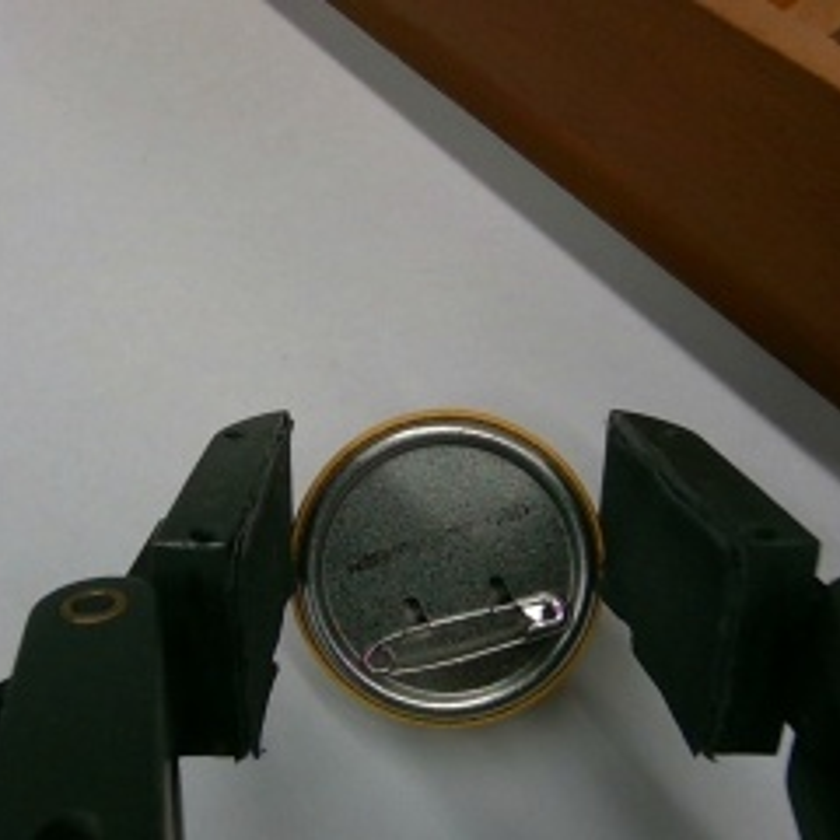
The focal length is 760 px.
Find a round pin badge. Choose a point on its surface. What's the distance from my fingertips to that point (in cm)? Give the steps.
Where the fingertips would meet: at (443, 478), depth ~ 11.2 cm
Round pin badge: at (449, 568), depth ~ 9.2 cm
Forward = object depth - fingertip depth = 9.2 - 11.2 = -2.0 cm
Right of the fingertips ~ -0.1 cm
Down from the fingertips ~ 1.0 cm
Distance = sqrt(forward**2 + right**2 + down**2) = sqrt((-2.0)**2 + (-0.1)**2 + 1.0**2) = 2.2 cm
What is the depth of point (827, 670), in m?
0.064
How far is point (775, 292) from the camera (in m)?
0.127
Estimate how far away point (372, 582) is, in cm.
9.2
